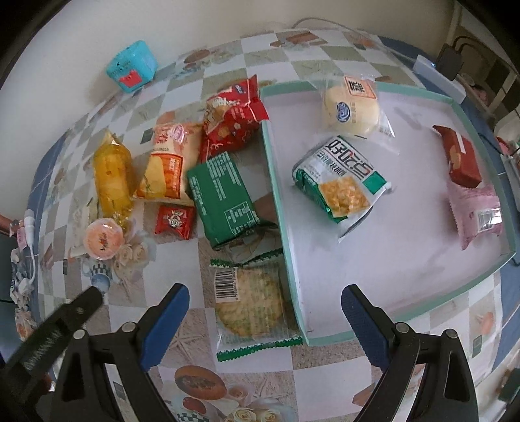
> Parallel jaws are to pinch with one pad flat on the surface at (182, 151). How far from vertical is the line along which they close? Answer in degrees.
62 degrees
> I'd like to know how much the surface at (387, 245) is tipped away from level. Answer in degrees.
1 degree
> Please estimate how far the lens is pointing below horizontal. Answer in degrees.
69 degrees
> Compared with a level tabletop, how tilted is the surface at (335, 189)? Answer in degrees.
10 degrees
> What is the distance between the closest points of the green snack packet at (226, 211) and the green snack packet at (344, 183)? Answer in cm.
3 centimetres
